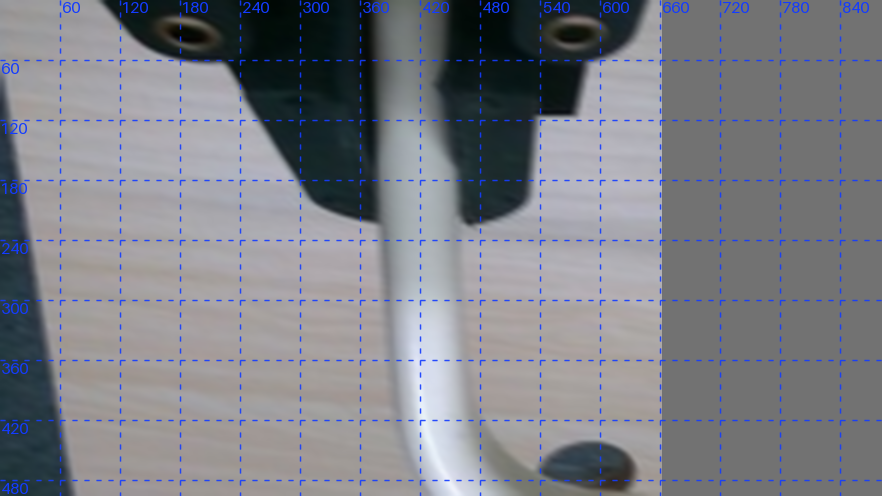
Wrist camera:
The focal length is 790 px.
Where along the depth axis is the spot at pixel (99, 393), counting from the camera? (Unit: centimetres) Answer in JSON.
{"answer_cm": 38.5}
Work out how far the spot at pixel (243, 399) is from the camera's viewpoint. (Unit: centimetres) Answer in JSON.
{"answer_cm": 37.9}
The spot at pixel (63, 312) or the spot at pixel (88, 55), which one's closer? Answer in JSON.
{"answer": "spot at pixel (88, 55)"}
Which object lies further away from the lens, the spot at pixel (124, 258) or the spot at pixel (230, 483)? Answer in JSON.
{"answer": "spot at pixel (230, 483)"}
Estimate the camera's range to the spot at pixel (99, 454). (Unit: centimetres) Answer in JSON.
{"answer_cm": 40.7}
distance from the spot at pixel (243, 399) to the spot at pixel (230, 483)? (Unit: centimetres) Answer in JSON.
{"answer_cm": 5.7}
